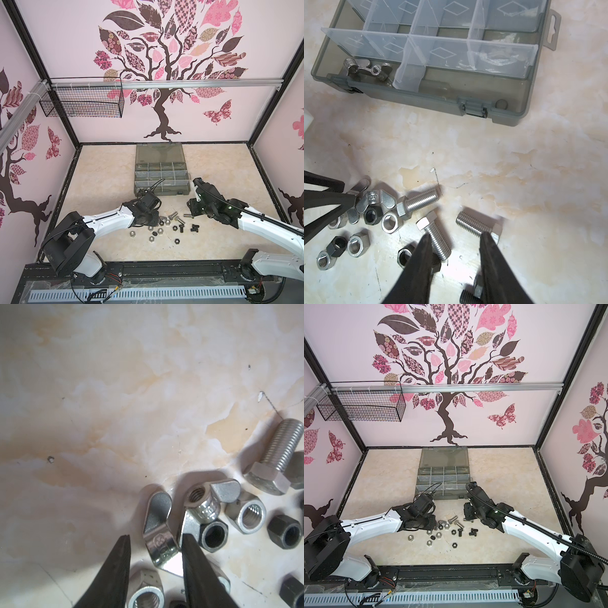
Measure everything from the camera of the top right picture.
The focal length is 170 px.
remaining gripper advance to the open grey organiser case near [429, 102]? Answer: ~14.3 cm
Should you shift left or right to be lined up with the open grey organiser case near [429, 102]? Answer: left
